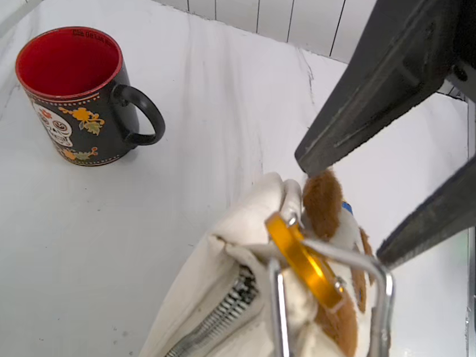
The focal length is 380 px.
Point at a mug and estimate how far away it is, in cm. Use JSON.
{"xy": [72, 69], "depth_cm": 42.7}
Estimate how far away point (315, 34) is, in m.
0.65
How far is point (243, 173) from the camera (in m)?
0.47
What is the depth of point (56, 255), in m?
0.39
